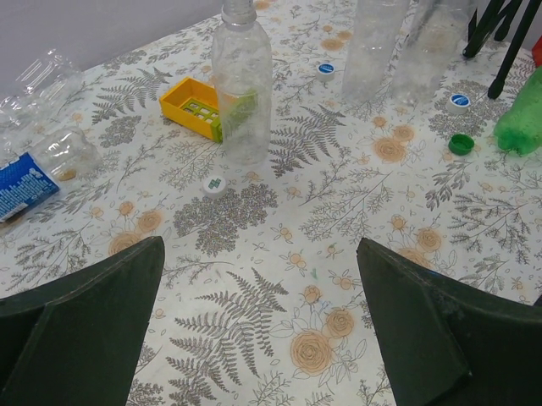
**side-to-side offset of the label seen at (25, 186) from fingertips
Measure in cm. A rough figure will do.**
Should be 28 centimeters left.

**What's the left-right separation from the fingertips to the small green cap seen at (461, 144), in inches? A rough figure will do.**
11 inches right to line up with the small green cap seen at (461, 144).

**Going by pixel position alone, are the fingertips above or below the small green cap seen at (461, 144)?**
The fingertips appear below the small green cap seen at (461, 144) in the image.

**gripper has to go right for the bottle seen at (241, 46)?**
no

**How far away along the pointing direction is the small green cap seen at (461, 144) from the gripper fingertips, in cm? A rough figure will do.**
Close to 28 centimeters.

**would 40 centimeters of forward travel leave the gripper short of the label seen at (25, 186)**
no

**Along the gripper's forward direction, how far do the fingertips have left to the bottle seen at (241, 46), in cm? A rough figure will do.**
Something like 23 centimeters.

